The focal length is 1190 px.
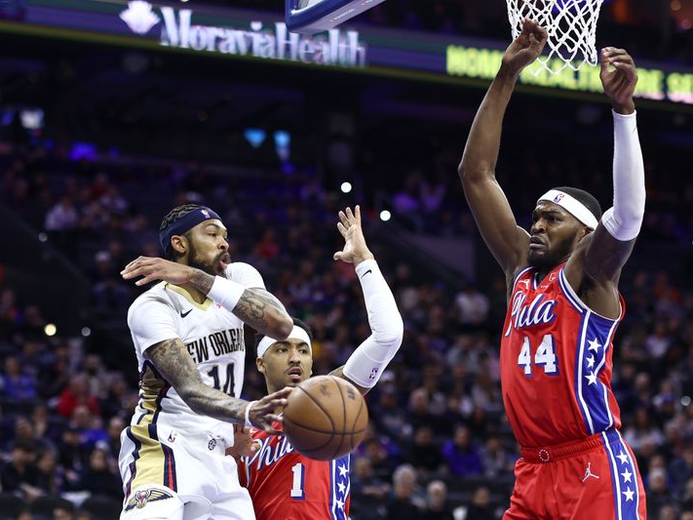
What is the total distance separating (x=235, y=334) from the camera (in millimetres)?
6083

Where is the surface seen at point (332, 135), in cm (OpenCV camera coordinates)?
(-30, -272, 2600)

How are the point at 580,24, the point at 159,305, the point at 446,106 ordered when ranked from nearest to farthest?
the point at 159,305 < the point at 580,24 < the point at 446,106

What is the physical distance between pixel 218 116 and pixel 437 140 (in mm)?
5756

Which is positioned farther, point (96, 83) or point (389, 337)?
point (96, 83)

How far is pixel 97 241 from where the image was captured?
19783 mm

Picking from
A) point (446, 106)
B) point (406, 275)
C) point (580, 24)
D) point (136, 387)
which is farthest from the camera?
point (446, 106)

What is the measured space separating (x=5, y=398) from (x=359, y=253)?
9.01m

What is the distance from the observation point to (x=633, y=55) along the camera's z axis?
2339cm

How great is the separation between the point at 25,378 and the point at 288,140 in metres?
17.4

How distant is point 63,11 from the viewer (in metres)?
18.6

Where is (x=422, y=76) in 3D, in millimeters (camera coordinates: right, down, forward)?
(1379, -3324, 21615)

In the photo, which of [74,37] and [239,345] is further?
[74,37]

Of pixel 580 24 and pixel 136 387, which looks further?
pixel 136 387

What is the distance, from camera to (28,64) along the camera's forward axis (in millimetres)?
28012

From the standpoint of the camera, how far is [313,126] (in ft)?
86.0

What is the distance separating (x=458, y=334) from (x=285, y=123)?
12.9 m

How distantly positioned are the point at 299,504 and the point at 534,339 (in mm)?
1606

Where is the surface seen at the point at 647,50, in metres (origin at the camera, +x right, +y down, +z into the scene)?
(6.20, -4.32, 24.52)

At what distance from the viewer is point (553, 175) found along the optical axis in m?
28.6

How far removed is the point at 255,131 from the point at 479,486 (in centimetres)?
1880

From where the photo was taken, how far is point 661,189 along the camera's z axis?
30.4m

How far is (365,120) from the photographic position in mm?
30185
